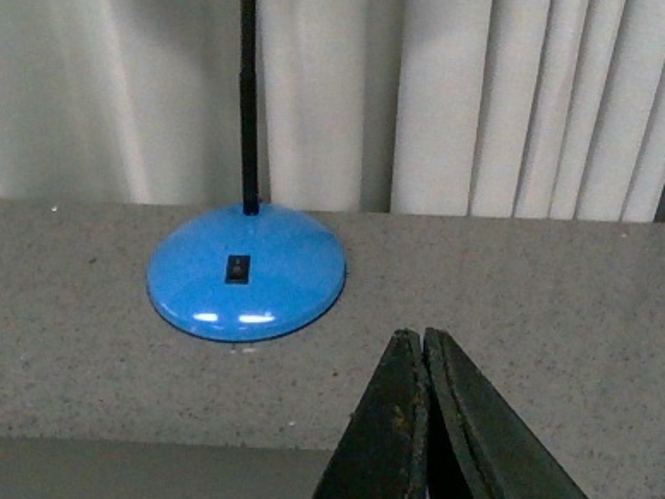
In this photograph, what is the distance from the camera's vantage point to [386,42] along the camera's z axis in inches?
19.52

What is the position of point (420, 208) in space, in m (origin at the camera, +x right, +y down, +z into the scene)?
(0.073, -0.034, 0.560)

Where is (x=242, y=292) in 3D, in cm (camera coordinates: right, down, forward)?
(-5.8, 2.7, 45.0)

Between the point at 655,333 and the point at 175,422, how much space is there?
0.309 m

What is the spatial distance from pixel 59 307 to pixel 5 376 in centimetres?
6.3

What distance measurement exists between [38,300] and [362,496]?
460mm

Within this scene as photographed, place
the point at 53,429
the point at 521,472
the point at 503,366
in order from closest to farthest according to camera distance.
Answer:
the point at 521,472, the point at 53,429, the point at 503,366

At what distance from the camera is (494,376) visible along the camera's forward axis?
420mm

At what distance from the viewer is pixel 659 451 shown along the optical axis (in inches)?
14.74

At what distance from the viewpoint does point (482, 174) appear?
0.535 metres

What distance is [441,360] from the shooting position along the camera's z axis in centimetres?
8.8

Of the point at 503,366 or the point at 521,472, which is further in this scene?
the point at 503,366

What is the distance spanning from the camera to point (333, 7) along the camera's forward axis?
45.5cm

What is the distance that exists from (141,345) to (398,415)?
388 mm

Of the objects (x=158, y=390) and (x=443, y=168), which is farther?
(x=443, y=168)

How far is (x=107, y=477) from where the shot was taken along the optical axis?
0.360 metres

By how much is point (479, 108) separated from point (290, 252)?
173 millimetres

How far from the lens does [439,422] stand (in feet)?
0.264

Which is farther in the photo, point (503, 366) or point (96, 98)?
point (96, 98)

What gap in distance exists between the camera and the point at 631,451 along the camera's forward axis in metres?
0.374

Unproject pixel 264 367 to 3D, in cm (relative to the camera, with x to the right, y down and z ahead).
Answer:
(-4.1, 7.2, 42.6)

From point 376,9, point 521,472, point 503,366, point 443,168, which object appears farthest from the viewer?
point 443,168

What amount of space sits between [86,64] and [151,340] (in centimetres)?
23.4
